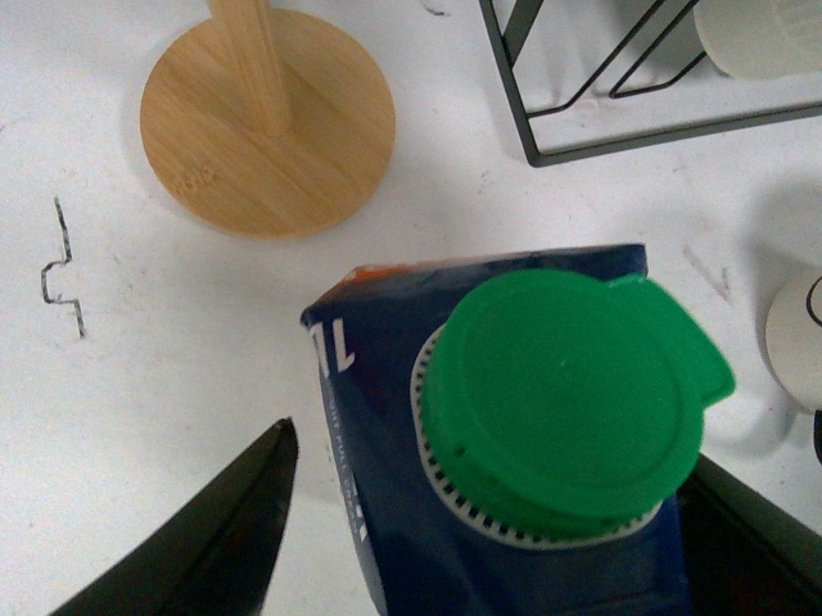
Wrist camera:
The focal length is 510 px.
Measured against the green cap at column 569, row 385, the wooden mug tree at column 266, row 112 falls to the left in the image.
In image terms, the vertical direction the green cap at column 569, row 385 must move to reach the wooden mug tree at column 266, row 112 is up.
the green cap at column 569, row 385 is the destination; in depth from the camera, the wooden mug tree at column 266, row 112 goes closer
